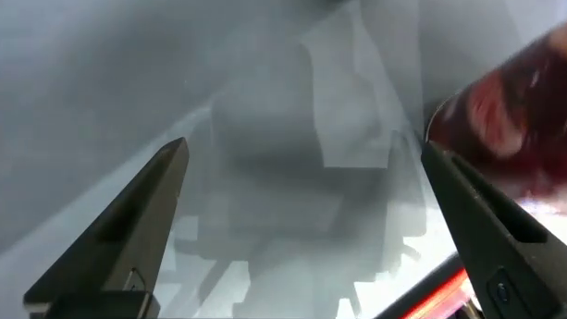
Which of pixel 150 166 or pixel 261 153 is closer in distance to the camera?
pixel 150 166

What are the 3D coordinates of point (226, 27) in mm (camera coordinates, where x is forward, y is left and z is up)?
(166, 31, 72)

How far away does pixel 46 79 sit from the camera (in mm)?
170

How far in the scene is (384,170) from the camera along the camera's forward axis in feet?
0.48

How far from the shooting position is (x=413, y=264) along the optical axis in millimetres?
141

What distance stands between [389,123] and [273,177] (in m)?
0.06

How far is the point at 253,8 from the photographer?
16.7 cm

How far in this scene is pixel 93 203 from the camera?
0.515 feet

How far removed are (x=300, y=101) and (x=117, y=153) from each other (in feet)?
0.33

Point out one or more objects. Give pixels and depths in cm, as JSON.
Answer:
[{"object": "maroon can", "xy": [516, 121], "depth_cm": 8.9}]

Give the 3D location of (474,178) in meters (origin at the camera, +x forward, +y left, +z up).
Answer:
(0.100, -0.063, -0.006)

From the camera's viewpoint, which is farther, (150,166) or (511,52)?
(511,52)

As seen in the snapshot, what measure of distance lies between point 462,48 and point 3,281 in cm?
26.4

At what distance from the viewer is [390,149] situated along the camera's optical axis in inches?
5.88

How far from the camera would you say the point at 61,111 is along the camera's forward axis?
166mm

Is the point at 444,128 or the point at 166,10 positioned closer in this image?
the point at 444,128

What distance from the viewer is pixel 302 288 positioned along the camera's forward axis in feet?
0.47

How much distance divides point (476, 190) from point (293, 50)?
110 mm
